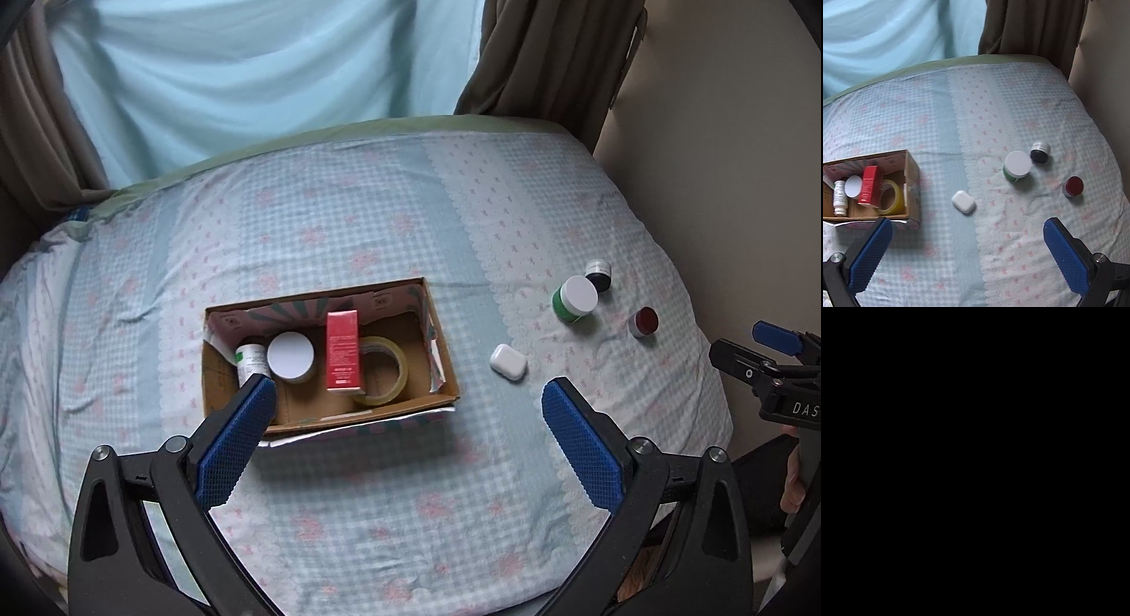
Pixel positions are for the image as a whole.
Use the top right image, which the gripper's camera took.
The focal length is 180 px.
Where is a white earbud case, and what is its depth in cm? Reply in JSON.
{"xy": [963, 202], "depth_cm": 44.5}
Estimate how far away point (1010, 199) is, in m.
0.452
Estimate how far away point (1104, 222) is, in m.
0.386
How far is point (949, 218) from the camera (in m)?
0.443
